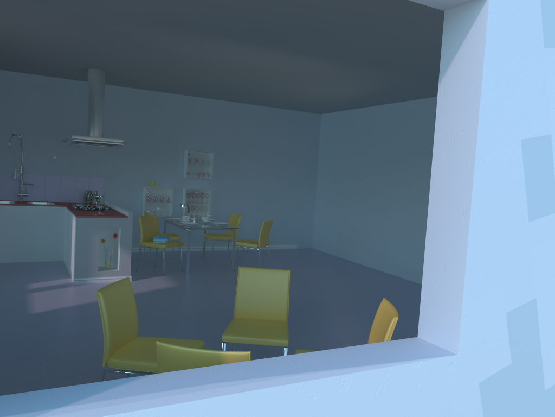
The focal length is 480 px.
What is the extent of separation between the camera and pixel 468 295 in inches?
68.3

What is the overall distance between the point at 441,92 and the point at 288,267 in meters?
5.32

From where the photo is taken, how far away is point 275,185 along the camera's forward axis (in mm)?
8569

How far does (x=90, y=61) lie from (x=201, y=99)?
7.97 ft

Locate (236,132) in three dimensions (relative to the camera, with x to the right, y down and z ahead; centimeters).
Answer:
(-70, -128, 812)

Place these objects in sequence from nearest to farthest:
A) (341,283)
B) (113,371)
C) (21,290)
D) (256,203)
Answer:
1. (113,371)
2. (21,290)
3. (341,283)
4. (256,203)

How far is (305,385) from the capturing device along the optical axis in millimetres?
1430

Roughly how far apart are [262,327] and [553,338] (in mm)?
1601

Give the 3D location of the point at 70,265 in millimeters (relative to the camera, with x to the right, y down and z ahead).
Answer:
(-2428, 665, 5644)

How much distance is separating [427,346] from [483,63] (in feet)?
3.41

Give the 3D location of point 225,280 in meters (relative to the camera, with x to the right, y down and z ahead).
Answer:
(-0.63, 0.88, 5.88)

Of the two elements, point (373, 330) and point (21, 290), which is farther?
point (21, 290)

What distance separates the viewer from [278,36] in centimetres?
410

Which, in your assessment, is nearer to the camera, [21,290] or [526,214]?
[526,214]

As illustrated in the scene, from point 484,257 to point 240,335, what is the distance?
1526 millimetres

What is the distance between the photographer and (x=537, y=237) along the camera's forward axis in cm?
189

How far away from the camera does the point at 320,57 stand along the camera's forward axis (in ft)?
15.5

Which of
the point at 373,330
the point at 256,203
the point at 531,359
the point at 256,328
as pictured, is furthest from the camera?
the point at 256,203

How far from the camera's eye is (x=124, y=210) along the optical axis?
5670 millimetres

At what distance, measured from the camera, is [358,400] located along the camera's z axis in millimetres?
1533

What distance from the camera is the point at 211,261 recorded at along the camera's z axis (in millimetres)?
6978

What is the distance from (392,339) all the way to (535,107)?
269 centimetres

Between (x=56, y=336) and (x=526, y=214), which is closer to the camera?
(x=526, y=214)
